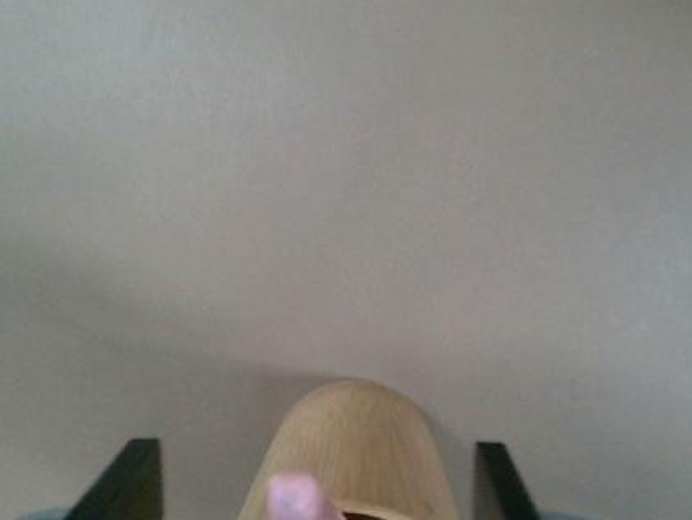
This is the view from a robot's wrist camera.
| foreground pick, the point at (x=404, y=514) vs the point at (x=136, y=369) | The point at (x=404, y=514) |
